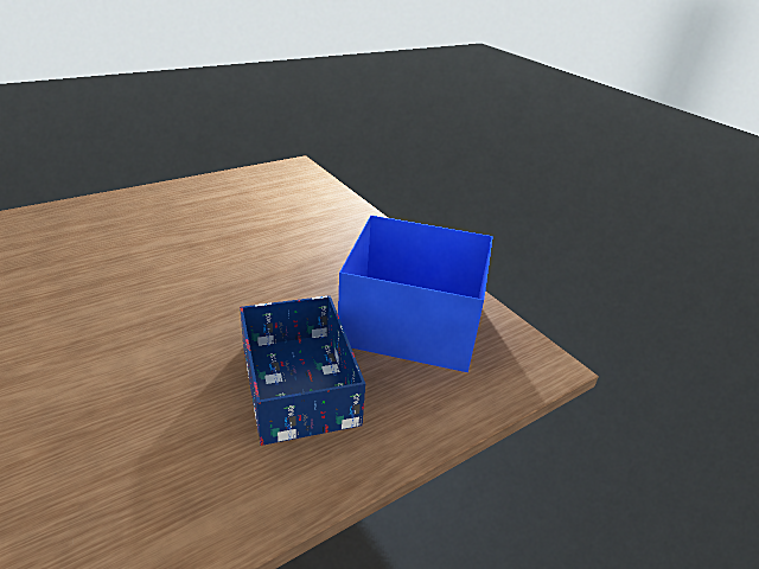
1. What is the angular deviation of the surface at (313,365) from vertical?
Approx. 90°.
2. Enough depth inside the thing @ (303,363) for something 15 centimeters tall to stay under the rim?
No.
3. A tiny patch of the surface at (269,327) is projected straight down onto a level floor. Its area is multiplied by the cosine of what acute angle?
Approx. 90°.
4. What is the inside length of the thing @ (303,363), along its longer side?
Approx. 22 centimeters.
